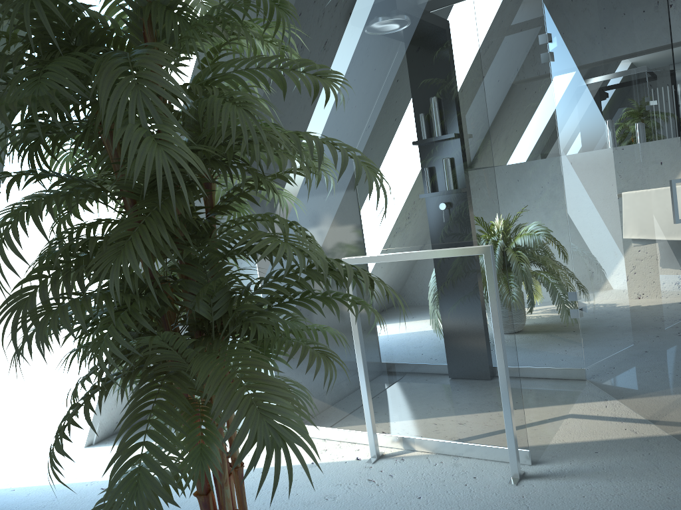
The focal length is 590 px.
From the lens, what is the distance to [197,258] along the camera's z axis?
133 centimetres

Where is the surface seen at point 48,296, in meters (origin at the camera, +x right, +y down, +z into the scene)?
(-0.54, 0.08, 1.10)

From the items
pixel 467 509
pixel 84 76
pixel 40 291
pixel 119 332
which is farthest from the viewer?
pixel 467 509

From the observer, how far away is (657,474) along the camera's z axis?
2039mm

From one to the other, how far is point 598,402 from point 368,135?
64.2 inches

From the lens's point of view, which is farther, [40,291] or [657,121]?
[657,121]

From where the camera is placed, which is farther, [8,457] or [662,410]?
[8,457]

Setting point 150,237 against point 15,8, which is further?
point 150,237

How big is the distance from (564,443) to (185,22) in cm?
208

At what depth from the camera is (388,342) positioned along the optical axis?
8.22 ft

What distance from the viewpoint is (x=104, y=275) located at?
1.08 meters

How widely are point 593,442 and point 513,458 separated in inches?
17.2

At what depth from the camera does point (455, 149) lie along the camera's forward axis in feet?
7.27

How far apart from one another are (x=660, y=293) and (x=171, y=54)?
6.44 feet

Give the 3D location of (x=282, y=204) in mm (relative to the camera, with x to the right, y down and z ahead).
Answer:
(-182, -161, 1866)

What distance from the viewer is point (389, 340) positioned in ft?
8.20

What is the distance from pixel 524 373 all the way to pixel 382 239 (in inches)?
53.2

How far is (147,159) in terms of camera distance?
0.96 metres

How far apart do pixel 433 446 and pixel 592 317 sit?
1.06 m

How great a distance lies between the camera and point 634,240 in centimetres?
236

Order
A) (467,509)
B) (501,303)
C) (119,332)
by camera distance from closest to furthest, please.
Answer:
1. (119,332)
2. (467,509)
3. (501,303)

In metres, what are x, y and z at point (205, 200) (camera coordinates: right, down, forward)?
(-0.32, -0.13, 1.40)

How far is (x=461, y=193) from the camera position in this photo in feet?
7.31
